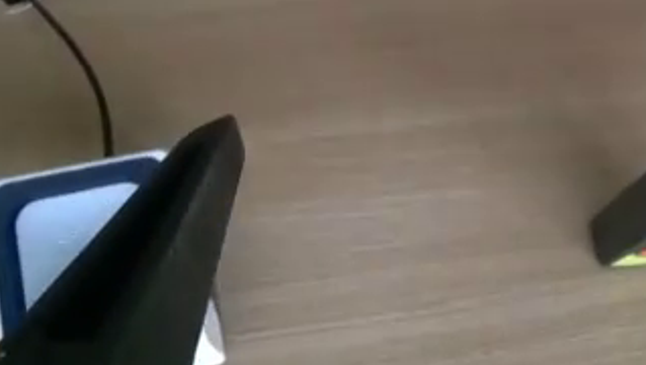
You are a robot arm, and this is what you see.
the spot at pixel column 578, row 323 distance from viewpoint: 40 centimeters
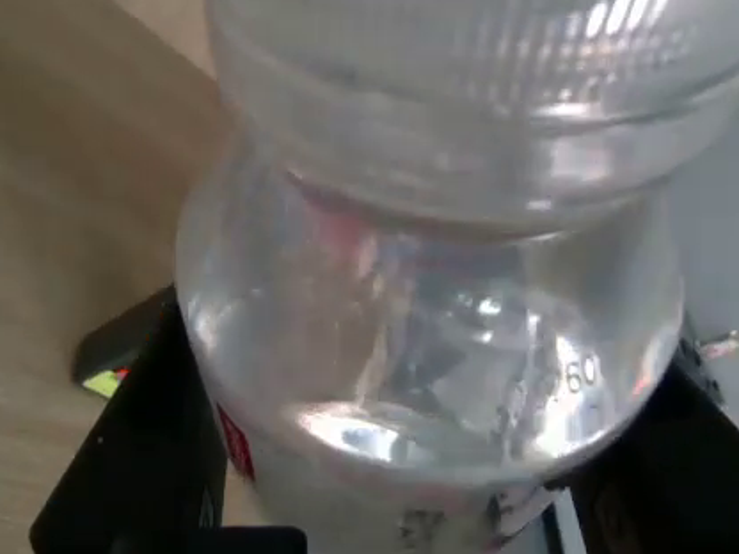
the spot at pixel column 107, row 345 distance from viewpoint: 34 centimeters
